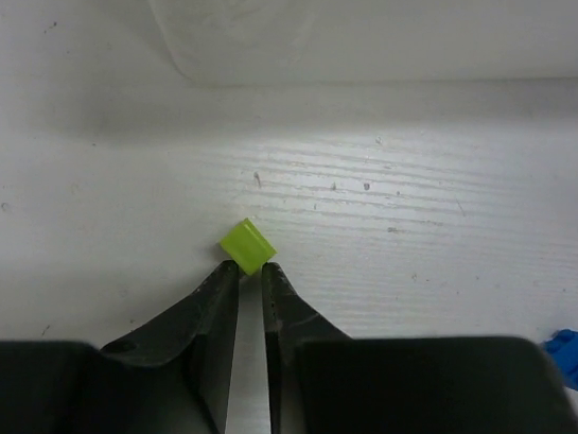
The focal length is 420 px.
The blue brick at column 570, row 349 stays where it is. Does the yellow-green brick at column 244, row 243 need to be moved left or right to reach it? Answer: right
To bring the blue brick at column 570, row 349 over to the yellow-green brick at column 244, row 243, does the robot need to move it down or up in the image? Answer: up
